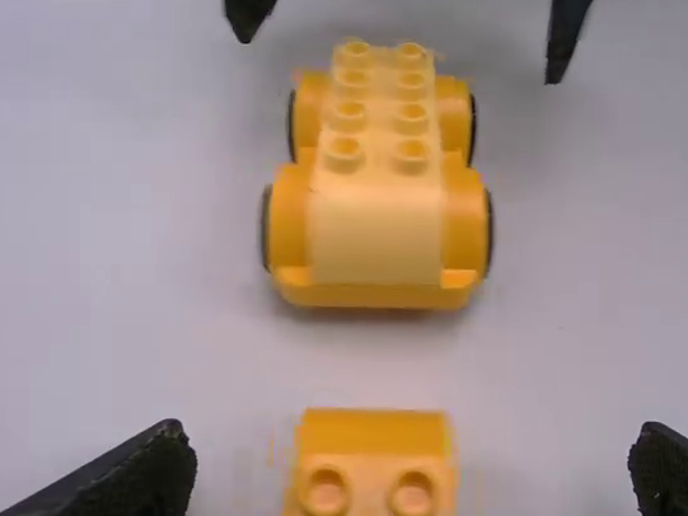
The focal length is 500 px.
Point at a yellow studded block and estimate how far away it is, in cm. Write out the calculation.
Location: (374, 473)
Opposite edges: (287, 488), (454, 492)
Size in pixels = √((454 - 287)² + (492 - 488)²) = 167 px
True size ≈ 3.1 cm
Distance from the camera = focal length × true size / size in pixels = 500 × 3.1 / 167 = 9.3 cm
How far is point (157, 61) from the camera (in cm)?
22.1
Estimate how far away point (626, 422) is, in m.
0.13
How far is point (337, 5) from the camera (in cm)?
26.4
